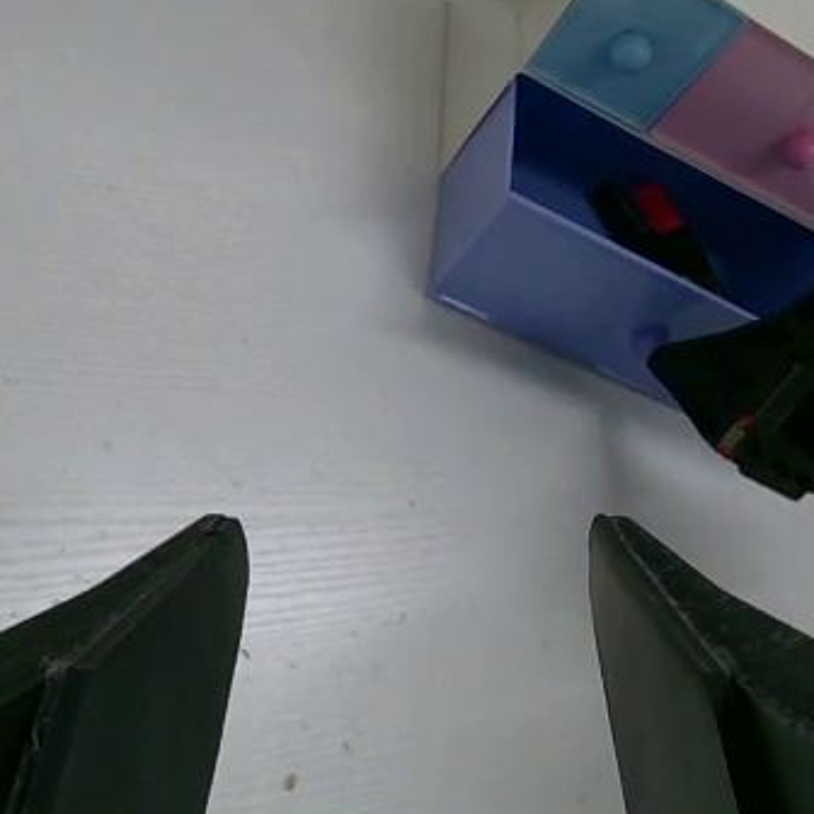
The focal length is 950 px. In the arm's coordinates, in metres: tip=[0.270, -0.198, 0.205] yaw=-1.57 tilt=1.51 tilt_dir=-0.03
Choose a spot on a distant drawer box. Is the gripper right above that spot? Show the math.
Distant drawer box: at (713, 78)
Where the gripper would land: (118, 800)
Gap right in the image ≈ 0.186 m
Gap up in the image ≈ 0.327 m
Image right, in the arm's axes = (cos(yaw), sin(yaw)) = (cos(-1.57), sin(-1.57)) = (0.001, -1.000)
Image up, in the arm's axes = (-sin(yaw), cos(yaw)) = (1.000, 0.001)
Move = gap right × image right + gap up × image up = 0.186 × (0.001, -1.000) + 0.327 × (1.000, 0.001) = (0.327, -0.186) m
New position = tip + move = (0.270, -0.198) + (0.327, -0.186) = (0.597, -0.384) m
Length of the move = √(0.327² + (-0.186)²) = 0.376 m
Lined up (within 0.02 m)? 0.376 ≥ 0.02, so no
